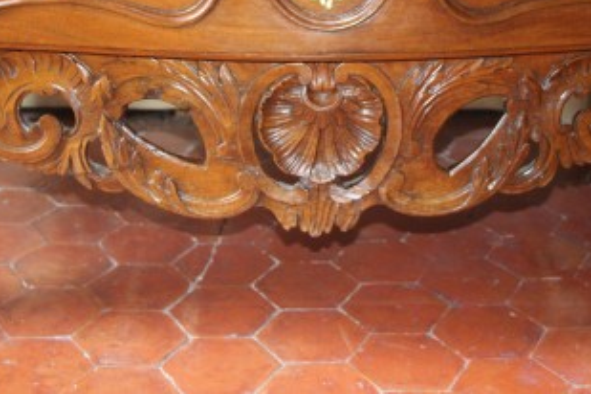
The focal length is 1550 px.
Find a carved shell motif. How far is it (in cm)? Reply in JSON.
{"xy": [320, 125], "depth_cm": 171.3}
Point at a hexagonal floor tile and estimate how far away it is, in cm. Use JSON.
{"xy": [488, 331], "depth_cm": 191.7}
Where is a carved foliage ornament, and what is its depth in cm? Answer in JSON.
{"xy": [310, 125], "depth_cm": 171.6}
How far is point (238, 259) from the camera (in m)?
2.073
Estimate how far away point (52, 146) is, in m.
1.749
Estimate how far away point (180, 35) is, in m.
1.658
